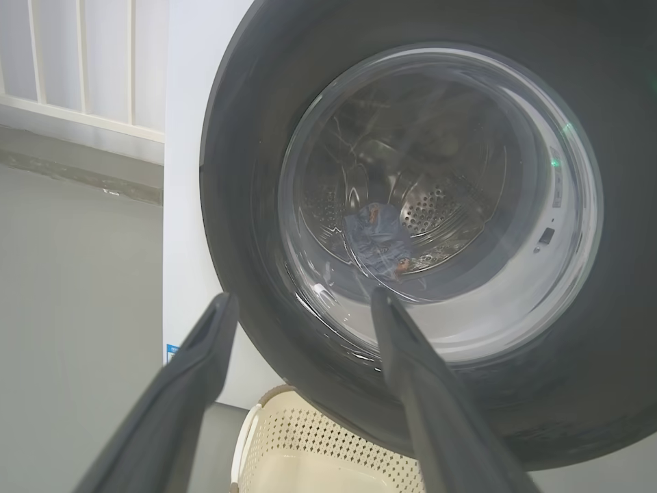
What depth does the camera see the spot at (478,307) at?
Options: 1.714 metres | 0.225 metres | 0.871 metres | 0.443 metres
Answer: 0.443 metres
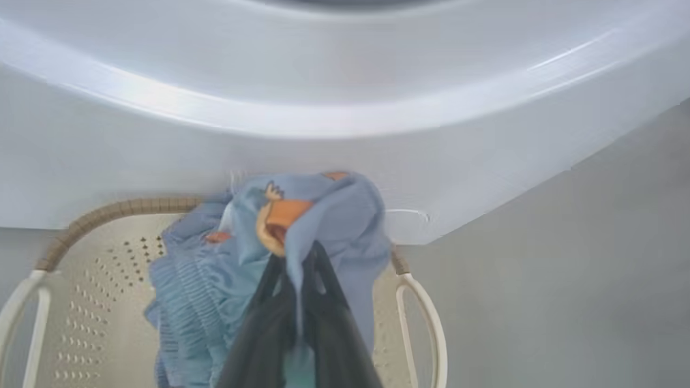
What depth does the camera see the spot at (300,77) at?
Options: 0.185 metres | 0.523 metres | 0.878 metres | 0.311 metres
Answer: 0.185 metres
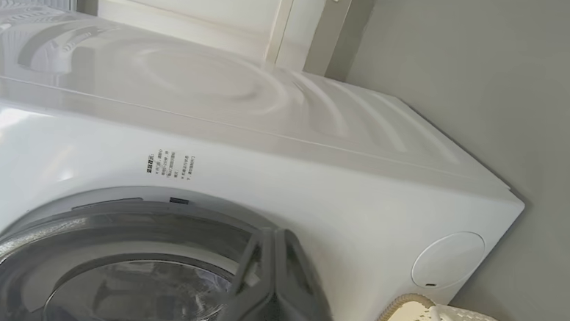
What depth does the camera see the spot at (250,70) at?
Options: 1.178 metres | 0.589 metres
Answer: 0.589 metres
